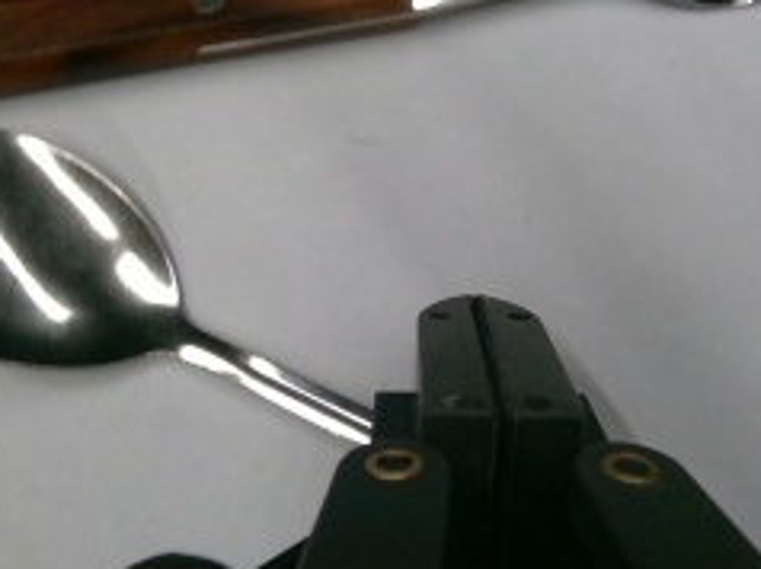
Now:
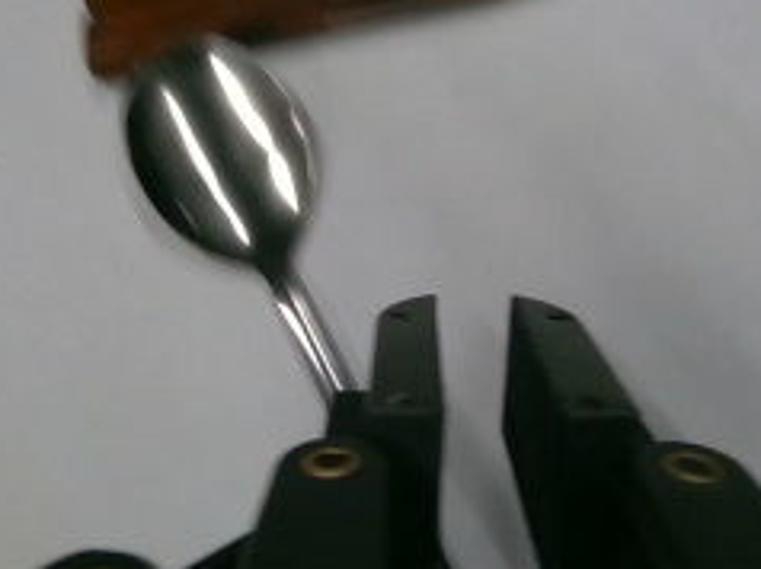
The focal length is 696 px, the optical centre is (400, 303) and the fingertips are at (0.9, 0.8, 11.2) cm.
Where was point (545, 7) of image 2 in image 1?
[469, 38]
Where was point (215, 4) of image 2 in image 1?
[52, 17]
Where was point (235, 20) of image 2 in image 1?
[77, 43]
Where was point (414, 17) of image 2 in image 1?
[308, 47]
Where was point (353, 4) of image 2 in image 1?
[230, 31]
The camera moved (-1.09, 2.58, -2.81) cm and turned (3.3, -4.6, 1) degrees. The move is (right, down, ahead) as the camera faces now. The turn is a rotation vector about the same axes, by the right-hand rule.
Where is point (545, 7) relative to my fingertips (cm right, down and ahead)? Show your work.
In image 1: (469, 38)
Lens distortion: small
Corrected for the turn = (469, 38) rotated by (-3.3, 4.6, -1) degrees = (520, 79)
Disparity in y = 79 − 7 = 72 px
Pixels from centre = 79 − 303 = -224 px
Depth = (focal length × move down − pixels from centre × move ahead) / disparity = (696 × 2.58 − (-224) × (-2.81)) / 72 = (1795.68 − 629.44) / 72 = 1166.24 / 72 = 16.2 cm
Right of the camera = (x − centre x) × depth / focal length = (545 − 400) × 16.2 / 696 = 3.4 cm
Down from the camera = (y − centre y) × depth / focal length = (7 − 303) × 16.2 / 696 = -6.9 cm
Offset = (right, down, depth) − fingertips = (3.4, -6.9, 16.2) − (0.9, 0.8, 11.2) = (2.5, -7.7, 5.0) cm
Would closing now pinch that exact spot? no
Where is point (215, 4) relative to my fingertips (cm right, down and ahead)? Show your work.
In image 1: (52, 17)
Lens distortion: small
Corrected for the turn = (52, 17) rotated by (-3.3, 4.6, -1) degrees = (121, 77)
Disparity in x = 121 − 215 = -94 px
Pixels from centre = 121 − 400 = -279 px
Depth = (focal length × move right − pixels from centre × move ahead) / disparity = (696 × (-1.09) − (-279) × (-2.81)) / (-94) = (-758.64 − 783.99) / (-94) = -1542.63 / (-94) = 16.4 cm
Right of the camera = (x − centre x) × depth / focal length = (215 − 400) × 16.4 / 696 = -4.4 cm
Down from the camera = (y − centre y) × depth / focal length = (4 − 303) × 16.4 / 696 = -7.0 cm
Offset = (right, down, depth) − fingertips = (-4.4, -7.0, 16.4) − (0.9, 0.8, 11.2) = (-5.3, -7.8, 5.2) cm
Would closing now pinch that exact spot? no
